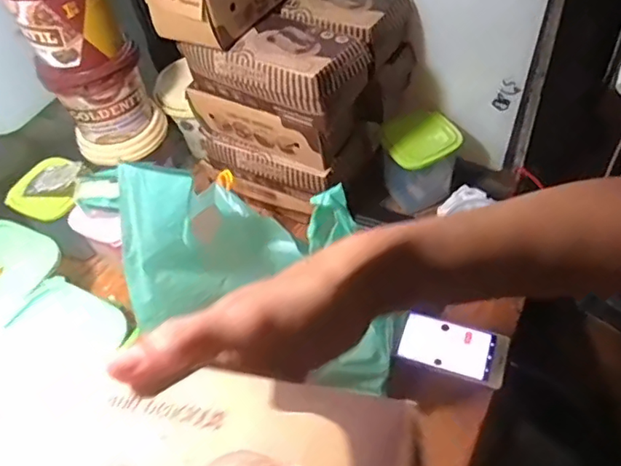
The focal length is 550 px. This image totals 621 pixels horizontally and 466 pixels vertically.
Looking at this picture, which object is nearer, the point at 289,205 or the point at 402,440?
the point at 402,440

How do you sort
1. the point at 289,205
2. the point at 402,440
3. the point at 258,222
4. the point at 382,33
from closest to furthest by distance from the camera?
1. the point at 402,440
2. the point at 258,222
3. the point at 382,33
4. the point at 289,205

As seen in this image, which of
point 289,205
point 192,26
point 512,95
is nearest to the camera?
point 192,26

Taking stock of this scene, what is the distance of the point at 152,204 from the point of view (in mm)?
423

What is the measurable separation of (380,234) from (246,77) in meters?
0.40

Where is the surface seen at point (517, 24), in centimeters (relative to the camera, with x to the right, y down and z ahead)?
(24.6, -24.7, 63.5)

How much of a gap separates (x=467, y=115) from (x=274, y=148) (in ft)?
0.92

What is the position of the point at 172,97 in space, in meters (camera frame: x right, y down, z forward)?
(-0.216, -0.212, 0.858)

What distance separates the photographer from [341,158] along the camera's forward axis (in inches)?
29.37

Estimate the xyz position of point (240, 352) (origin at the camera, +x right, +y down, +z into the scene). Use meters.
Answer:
(-0.028, 0.048, 0.224)

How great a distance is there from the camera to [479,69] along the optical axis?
0.71 m

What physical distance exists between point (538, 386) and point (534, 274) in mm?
829

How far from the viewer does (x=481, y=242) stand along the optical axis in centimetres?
28.2

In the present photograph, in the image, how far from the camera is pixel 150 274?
455mm

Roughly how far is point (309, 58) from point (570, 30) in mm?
301

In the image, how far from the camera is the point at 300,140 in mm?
676

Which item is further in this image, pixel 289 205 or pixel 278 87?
pixel 289 205

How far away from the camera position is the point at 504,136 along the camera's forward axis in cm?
76.7

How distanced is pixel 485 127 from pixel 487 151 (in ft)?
0.15

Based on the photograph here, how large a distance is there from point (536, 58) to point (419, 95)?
162mm

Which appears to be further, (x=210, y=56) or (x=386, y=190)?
(x=386, y=190)

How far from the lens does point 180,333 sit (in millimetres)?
222

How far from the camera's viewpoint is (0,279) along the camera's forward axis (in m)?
0.70
